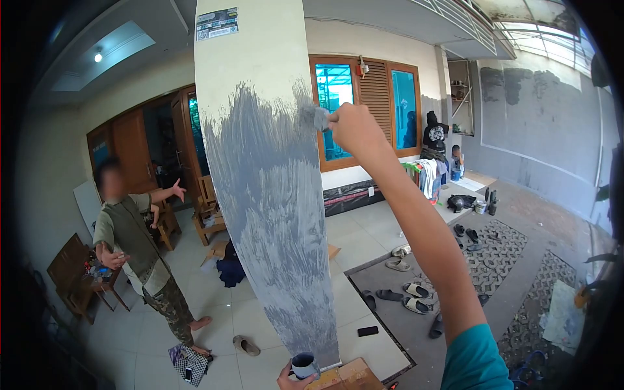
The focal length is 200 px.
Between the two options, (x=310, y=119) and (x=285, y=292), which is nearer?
(x=310, y=119)

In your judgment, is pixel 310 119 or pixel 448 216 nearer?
pixel 310 119

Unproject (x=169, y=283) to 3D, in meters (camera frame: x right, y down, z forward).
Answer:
(-0.970, 0.578, 0.912)

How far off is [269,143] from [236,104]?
116mm

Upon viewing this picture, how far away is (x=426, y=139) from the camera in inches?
111.11

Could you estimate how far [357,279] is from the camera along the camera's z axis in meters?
1.826

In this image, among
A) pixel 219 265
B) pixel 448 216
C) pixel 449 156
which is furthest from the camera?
pixel 449 156

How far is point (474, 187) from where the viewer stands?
10.417 feet

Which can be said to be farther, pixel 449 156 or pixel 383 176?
pixel 449 156

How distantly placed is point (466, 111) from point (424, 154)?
2787mm

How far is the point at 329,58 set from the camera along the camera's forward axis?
7.102 ft

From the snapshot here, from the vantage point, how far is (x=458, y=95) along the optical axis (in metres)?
3.431

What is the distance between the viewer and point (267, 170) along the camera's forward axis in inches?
17.35

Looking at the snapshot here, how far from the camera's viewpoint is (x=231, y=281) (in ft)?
5.762

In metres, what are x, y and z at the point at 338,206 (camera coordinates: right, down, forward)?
(0.253, 0.188, 2.816)

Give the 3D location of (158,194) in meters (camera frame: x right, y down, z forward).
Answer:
(-1.199, 0.012, 1.121)

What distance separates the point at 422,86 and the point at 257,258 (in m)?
3.446

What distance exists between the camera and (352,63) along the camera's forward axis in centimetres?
225.3

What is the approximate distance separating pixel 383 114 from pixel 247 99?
2723mm

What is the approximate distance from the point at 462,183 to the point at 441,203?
1103 millimetres

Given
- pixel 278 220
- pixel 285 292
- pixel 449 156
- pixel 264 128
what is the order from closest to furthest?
pixel 264 128 < pixel 278 220 < pixel 285 292 < pixel 449 156

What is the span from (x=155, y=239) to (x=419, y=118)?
4370 millimetres

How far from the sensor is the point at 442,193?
10.053 feet
